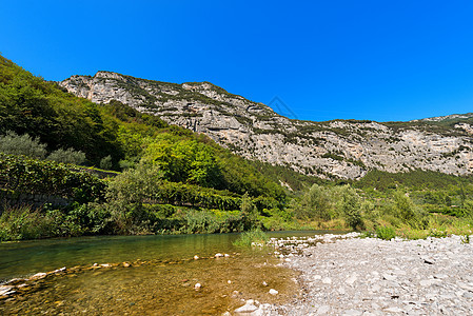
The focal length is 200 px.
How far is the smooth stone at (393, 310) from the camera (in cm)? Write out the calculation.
Edges: (384, 310), (402, 310)
Physical size ≈ 27.7 cm
Size in the image = 402 − 384 = 18 px
Distance from the camera = focal length × physical size ÷ size in the image = 200 × 27.7 ÷ 18 = 307.8 cm
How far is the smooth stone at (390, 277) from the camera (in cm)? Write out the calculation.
Edges: (382, 276), (397, 276)
Physical size ≈ 34.4 cm
Size in the image = 397 − 382 = 15 px
Distance from the camera = focal length × physical size ÷ size in the image = 200 × 34.4 ÷ 15 = 458.7 cm
